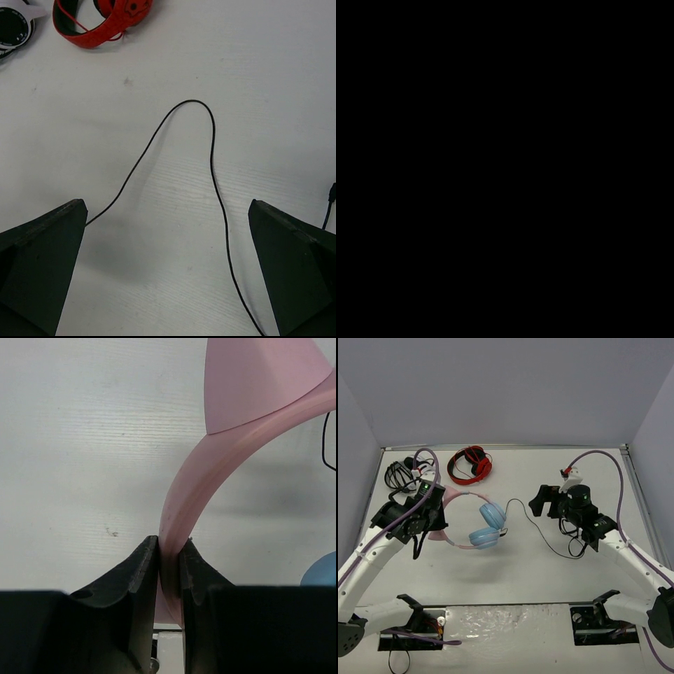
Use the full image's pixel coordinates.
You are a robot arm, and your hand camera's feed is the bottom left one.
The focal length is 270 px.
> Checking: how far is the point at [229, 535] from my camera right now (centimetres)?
It's roughly 37.1 cm from the lens.
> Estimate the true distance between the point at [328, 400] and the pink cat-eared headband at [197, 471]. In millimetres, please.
Best guess: 50 mm.
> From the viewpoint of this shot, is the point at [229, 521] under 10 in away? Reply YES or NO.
NO
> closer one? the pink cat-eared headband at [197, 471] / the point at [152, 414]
The pink cat-eared headband at [197, 471] is closer to the camera.
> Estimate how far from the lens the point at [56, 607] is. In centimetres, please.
Depth: 3.7 cm.
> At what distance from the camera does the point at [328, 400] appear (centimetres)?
That's 8.6 cm.
